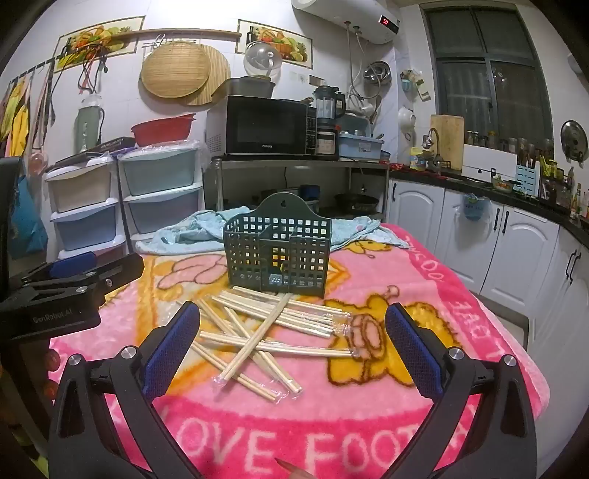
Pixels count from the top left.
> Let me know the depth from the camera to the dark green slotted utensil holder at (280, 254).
The depth is 0.374 m.
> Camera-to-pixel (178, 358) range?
Looks like 0.080 m.
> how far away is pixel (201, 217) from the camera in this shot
Somewhere near 0.751 m.
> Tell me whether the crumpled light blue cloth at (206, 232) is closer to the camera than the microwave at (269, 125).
Yes.
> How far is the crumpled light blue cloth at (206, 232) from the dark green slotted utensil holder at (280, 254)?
Straight line: 0.311 m.
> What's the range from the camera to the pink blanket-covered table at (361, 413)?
Roughly 0.174 m from the viewpoint.
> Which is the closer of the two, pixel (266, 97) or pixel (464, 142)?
The closer one is pixel (266, 97).
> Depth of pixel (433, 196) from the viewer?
It's roughly 1.220 m from the lens.
